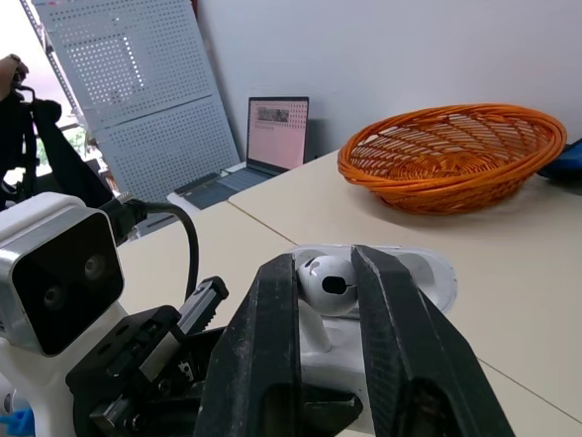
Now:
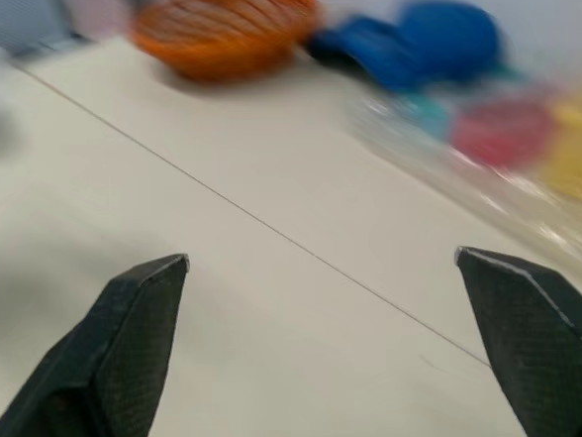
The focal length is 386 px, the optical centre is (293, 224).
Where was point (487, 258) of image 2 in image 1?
on the gripper
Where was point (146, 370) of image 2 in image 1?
on the gripper
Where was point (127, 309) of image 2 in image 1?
on the gripper
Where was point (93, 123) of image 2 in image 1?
hidden
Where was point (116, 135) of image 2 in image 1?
hidden
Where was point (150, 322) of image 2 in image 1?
on the gripper
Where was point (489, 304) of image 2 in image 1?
on the gripper
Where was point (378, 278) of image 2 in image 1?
out of view
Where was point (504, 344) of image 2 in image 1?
on the gripper
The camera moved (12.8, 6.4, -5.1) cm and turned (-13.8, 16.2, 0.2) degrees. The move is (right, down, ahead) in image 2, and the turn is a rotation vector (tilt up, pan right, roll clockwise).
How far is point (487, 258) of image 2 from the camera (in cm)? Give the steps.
Same point in image 1: it moves with the camera, so can't triangulate
Depth ≈ 8.8 cm
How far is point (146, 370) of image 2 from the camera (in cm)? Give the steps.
Same point in image 1: it moves with the camera, so can't triangulate
Depth ≈ 7.3 cm
